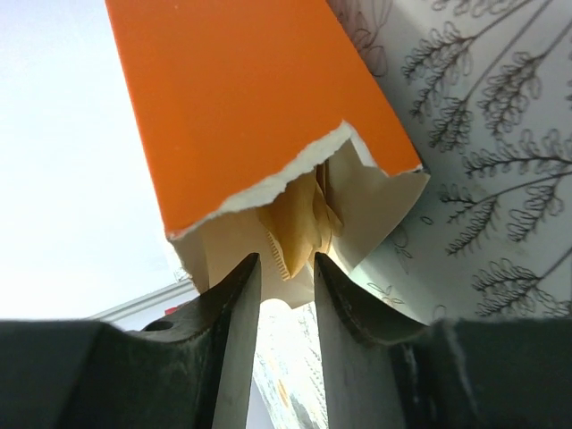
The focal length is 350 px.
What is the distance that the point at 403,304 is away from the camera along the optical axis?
0.131 meters

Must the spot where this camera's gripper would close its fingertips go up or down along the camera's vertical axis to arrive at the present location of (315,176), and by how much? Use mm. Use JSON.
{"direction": "up", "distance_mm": 36}

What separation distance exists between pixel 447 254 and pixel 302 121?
0.187ft

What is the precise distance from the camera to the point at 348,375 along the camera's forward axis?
0.066 metres

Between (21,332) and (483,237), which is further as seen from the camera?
(483,237)

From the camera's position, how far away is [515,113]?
70 mm

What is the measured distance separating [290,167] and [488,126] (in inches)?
1.76

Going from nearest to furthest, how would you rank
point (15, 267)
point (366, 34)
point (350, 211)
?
point (366, 34), point (350, 211), point (15, 267)

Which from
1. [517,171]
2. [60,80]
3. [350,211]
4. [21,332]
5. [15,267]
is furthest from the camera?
[15,267]

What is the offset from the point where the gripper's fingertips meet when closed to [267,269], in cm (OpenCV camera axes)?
(-0.9, 0.5, 1.6)

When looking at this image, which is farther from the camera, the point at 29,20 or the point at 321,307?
the point at 29,20

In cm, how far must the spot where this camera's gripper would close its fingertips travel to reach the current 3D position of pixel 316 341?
12.5

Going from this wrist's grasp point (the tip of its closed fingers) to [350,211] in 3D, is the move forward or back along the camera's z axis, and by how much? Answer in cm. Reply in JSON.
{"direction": "back", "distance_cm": 1.8}

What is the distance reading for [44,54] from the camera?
319mm

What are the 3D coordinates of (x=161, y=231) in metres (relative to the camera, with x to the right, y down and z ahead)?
(-0.260, 0.028, 0.710)

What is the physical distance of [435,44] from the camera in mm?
81

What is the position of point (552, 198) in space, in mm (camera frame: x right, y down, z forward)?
(52, -4, 69)

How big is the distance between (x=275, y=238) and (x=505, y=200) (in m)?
0.093

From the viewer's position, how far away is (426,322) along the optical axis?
12.2cm

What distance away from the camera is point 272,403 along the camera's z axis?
2.143ft

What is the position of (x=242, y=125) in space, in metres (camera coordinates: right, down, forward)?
(-0.011, -0.022, 0.082)

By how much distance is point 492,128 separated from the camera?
2.98 inches

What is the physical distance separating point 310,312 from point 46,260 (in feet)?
1.888

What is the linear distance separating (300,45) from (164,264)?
33.00 inches

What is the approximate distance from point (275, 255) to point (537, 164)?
0.364 ft

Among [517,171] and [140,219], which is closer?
[517,171]

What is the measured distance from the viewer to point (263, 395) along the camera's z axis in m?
0.771
